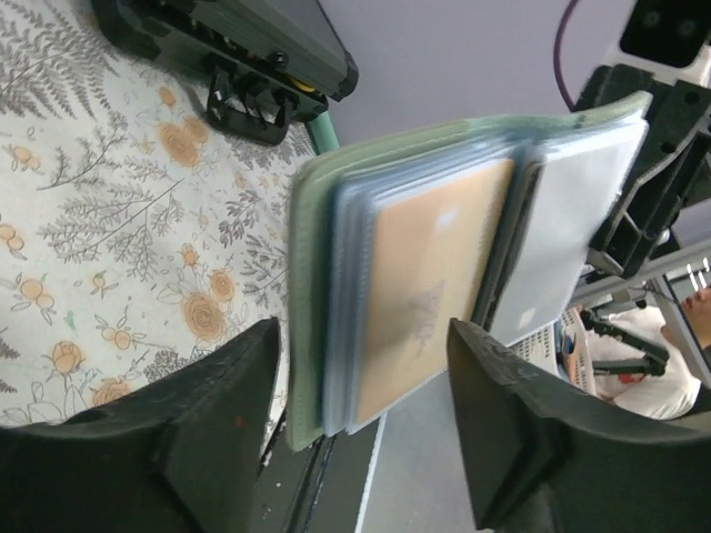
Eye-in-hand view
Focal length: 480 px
viewer distance to pixel (277,469): 38.2 cm.
range to pixel (277,431): 40.1 cm.
Distance (pixel (136,21), pixel (583,127)): 39.4 cm.
pixel (579,350) or pixel (73,240) in front: Pixel (73,240).
pixel (583,127) camera range: 15.2 cm.
